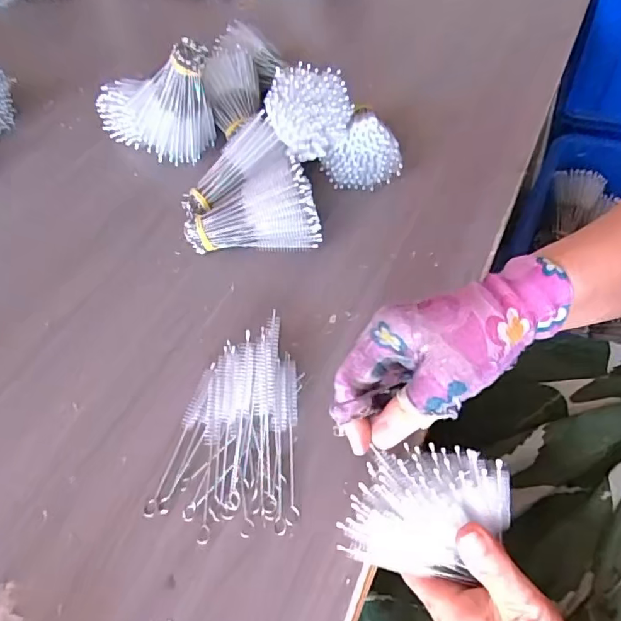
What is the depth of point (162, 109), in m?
0.54
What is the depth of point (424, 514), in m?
0.26
